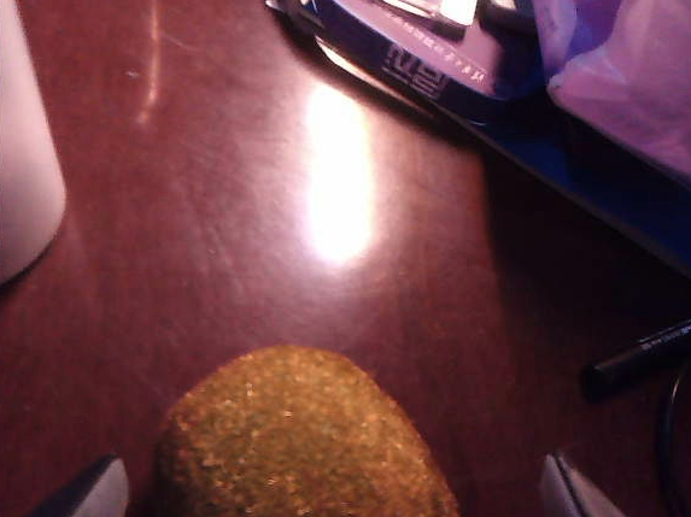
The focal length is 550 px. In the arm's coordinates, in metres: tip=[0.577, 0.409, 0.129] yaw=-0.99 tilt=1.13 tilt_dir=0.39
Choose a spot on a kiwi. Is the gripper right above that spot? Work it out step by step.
Kiwi: at (302, 450)
Going straight down, the gripper lands at: (321, 469)
Error right in the picture ≈ -0.004 m
Error up in the picture ≈ 0.004 m
Picture right, in the arm's axes = (cos(yaw), sin(yaw)) = (cos(-0.99), sin(-0.99)) = (0.549, -0.836)
Picture up, in the arm's axes = (-sin(yaw), cos(yaw)) = (0.836, 0.549)
Move = error right · picture right + error up · picture up = -0.004 · (0.549, -0.836) + 0.004 · (0.836, 0.549) = (0.001, 0.006) m
New position = tip + move = (0.577, 0.409) + (0.001, 0.006) = (0.578, 0.415) m
Distance to move = √(0.001² + 0.006²) = 0.006 m
Lined up (within 0.02 m)? 0.006 < 0.02, so yes
